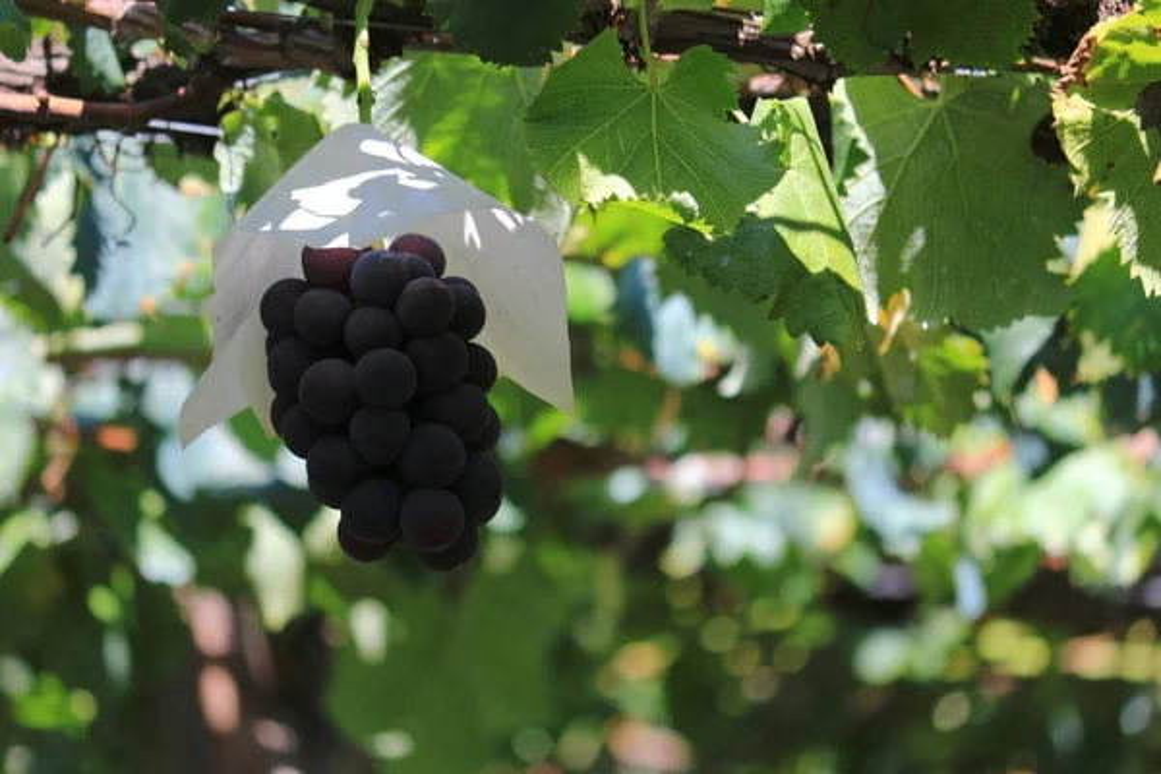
Is the width of the white paper bag above 0.3 m? Write 1 for yes and 0 for no. 0
Width across the grape bunch, please. Tell me briefly. Around 0.091 m, I'd say.
How long is the grape bunch in actual size? Tell me briefly. About 0.134 m, I think.
How wide should I open the fingers to get around the single round grape at x=480, y=488? Tell me briefly. Somewhere near 0.028 m.
